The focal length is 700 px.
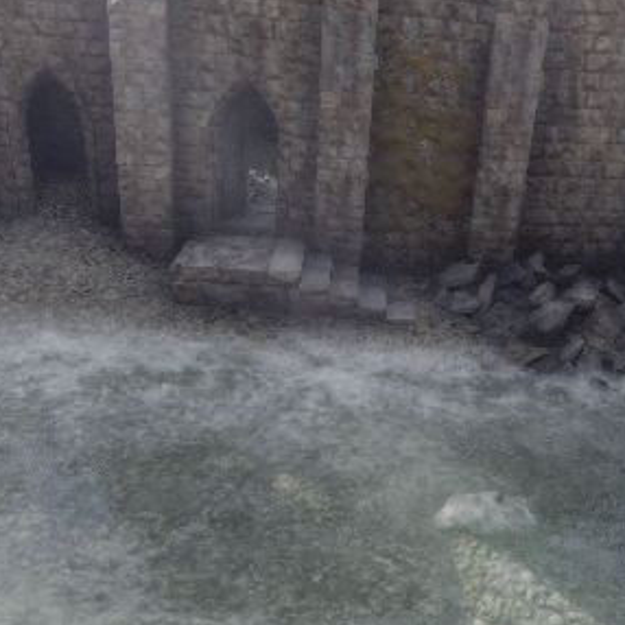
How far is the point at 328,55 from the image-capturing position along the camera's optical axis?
17091 millimetres

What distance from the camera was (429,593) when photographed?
11.4 metres

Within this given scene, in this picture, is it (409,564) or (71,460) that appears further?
(71,460)

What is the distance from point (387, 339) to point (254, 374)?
3399 millimetres

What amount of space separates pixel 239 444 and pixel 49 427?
141 inches

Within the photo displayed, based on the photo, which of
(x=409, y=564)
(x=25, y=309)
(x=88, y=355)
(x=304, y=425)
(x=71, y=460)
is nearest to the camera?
(x=409, y=564)

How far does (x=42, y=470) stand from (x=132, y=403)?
7.42 feet

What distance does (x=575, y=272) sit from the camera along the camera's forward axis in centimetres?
1816

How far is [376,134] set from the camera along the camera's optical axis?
18136mm

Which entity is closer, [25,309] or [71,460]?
[71,460]

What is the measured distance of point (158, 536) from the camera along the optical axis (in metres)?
12.4

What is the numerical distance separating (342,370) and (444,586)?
604 cm

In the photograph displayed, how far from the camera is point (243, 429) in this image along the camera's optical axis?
14747 mm

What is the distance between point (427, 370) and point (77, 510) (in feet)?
25.6

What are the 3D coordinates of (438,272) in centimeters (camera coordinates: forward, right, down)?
(1953, 366, -118)

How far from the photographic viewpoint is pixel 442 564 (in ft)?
39.0

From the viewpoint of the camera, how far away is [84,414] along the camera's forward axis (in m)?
15.0

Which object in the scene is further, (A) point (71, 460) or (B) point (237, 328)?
(B) point (237, 328)

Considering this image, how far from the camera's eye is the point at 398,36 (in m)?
17.1

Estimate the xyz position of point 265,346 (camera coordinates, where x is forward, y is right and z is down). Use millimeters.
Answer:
(17026, -955, 742)

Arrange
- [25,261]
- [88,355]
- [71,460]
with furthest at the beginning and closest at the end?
[25,261] → [88,355] → [71,460]

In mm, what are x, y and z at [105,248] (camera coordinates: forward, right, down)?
(19848, -5258, -1796)

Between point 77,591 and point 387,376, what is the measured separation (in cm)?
759
